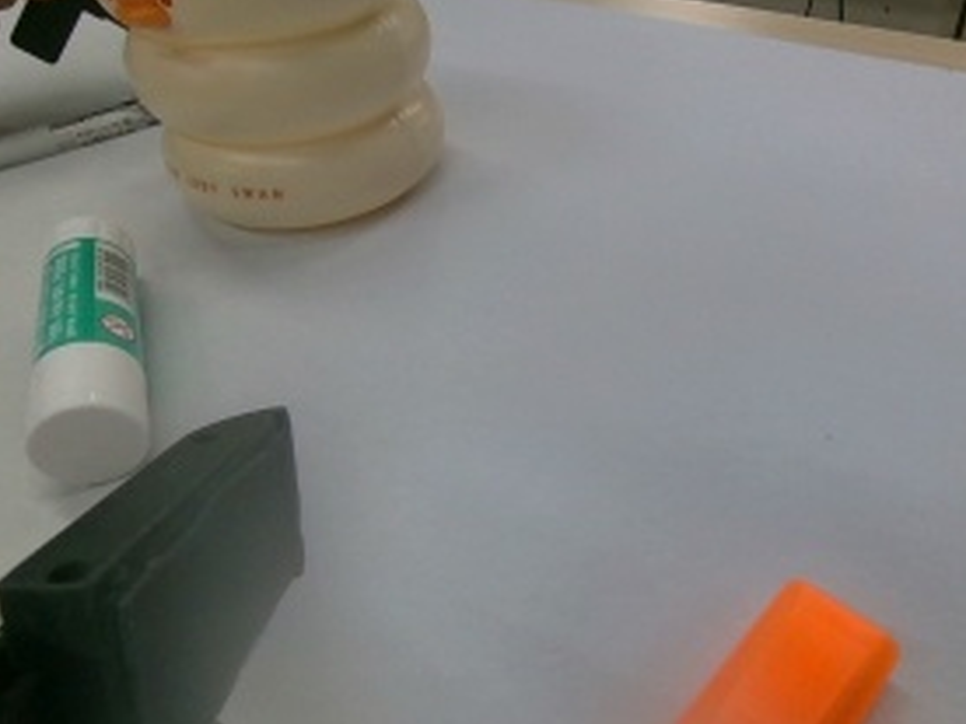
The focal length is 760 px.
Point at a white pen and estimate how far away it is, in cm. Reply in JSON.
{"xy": [33, 145], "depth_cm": 32.3}
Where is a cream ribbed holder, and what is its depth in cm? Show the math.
Location: (278, 54)
Edges: (141, 99), (435, 99)
Span in the image = 435 − 141 = 294 px
Real span ≈ 9.6 cm
Distance from the camera = focal length × real span / span in the image = 760 × 9.6 / 294 = 24.8 cm
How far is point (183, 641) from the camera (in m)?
0.065
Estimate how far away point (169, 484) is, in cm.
7.2
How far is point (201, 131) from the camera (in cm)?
24.3
